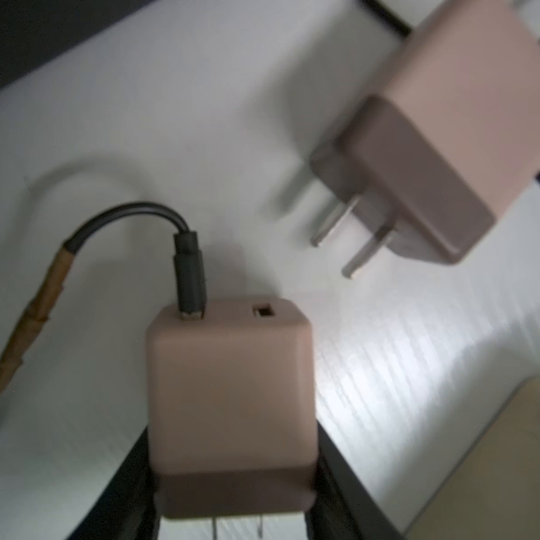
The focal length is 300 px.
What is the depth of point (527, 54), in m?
0.063
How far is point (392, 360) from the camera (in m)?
0.094
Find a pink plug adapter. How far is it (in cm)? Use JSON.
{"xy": [469, 109], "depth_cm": 6.2}
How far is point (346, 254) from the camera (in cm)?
8.8
